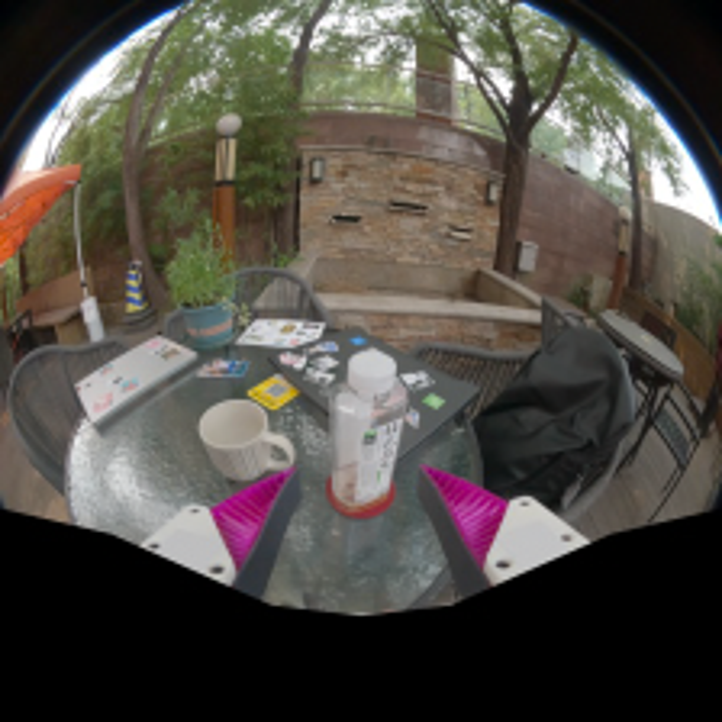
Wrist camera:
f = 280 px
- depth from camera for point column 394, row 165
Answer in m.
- 2.547 meters
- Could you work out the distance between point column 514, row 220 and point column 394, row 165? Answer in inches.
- 61.6 inches
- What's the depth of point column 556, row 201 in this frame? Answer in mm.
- 2704 millimeters
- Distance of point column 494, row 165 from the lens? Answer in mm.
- 2546 millimeters
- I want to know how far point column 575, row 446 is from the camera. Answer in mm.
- 297 millimeters
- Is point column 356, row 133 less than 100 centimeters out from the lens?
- No
